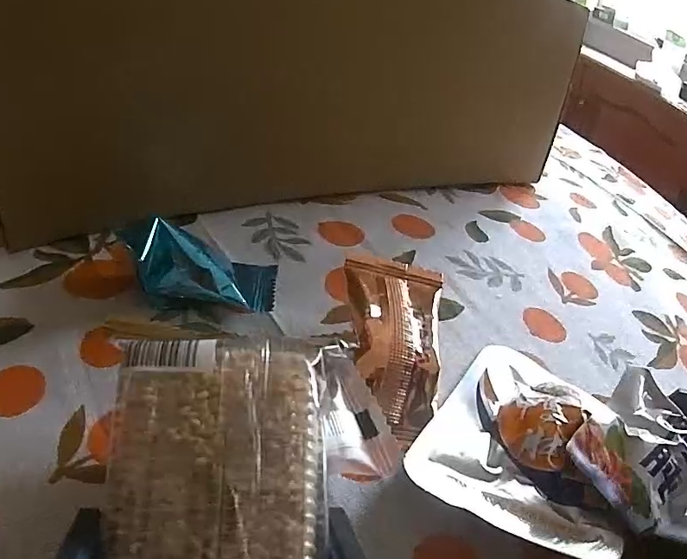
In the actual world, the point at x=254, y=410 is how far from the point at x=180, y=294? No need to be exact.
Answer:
78 millimeters
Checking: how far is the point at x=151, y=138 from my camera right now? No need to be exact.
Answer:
187 millimeters
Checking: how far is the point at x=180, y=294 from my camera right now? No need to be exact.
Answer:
170 millimeters
